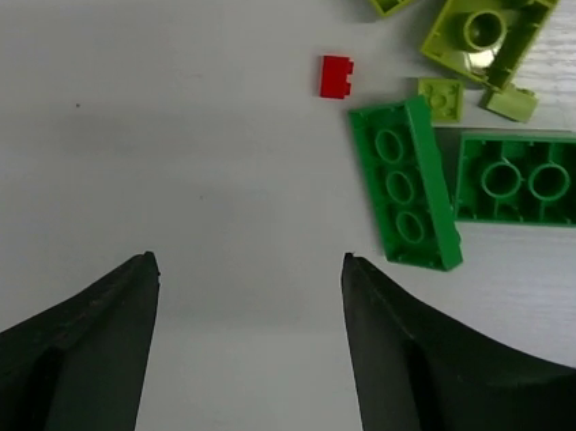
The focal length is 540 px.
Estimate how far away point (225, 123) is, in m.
0.218
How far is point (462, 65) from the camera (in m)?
0.191
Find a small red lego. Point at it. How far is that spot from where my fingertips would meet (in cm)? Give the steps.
Where the fingertips would meet: at (247, 268), depth ≈ 14.9 cm
Small red lego: at (338, 68), depth ≈ 20.0 cm
Ahead = object depth − fingertip depth = 20.0 − 14.9 = 5.1 cm
Right of the fingertips ≈ 3.2 cm
Down from the fingertips ≈ -6.9 cm
Total distance = √(ahead² + right² + down²) = √(5.1² + 3.2² + (-6.9)²) = 9.2 cm
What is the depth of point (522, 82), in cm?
19.8
